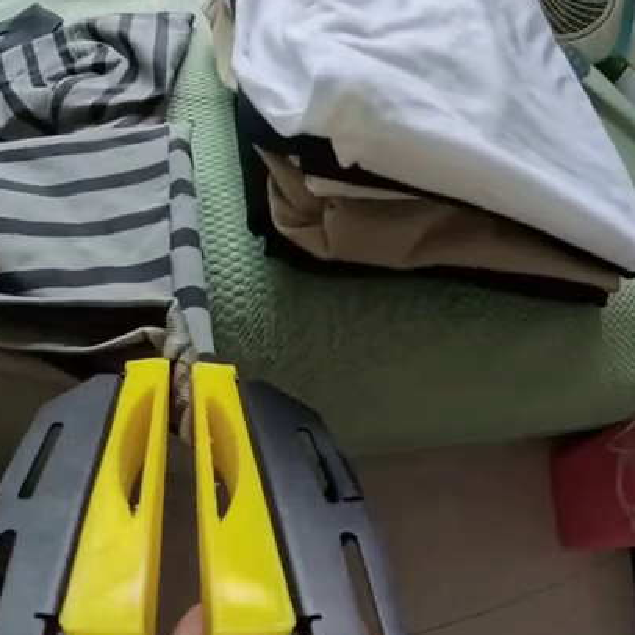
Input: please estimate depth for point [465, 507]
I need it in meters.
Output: The camera is 0.721 m from point [465, 507].
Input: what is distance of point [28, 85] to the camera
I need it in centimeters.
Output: The depth is 29.1 cm.
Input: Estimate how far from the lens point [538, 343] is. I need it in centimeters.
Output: The depth is 31.1 cm.
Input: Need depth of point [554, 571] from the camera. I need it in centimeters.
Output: 70.4 cm.
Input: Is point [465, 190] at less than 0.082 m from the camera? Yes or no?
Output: No.
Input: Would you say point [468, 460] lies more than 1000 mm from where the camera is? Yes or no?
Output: No.
